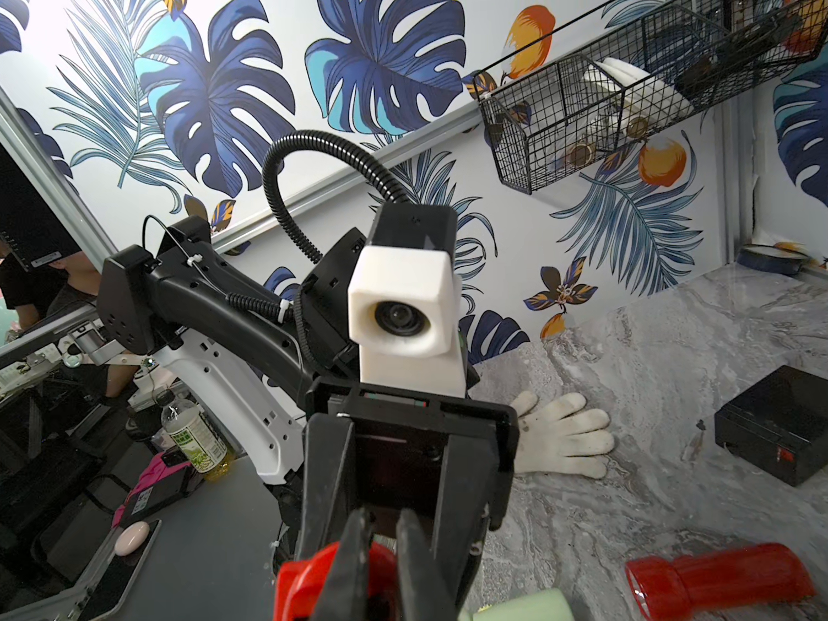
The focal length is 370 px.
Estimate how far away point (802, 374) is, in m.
0.385
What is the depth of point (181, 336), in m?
0.373
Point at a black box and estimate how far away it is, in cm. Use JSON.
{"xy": [790, 423], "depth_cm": 35.3}
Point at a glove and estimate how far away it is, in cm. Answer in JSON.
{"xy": [563, 444], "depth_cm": 48.4}
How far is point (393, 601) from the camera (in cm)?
8.0
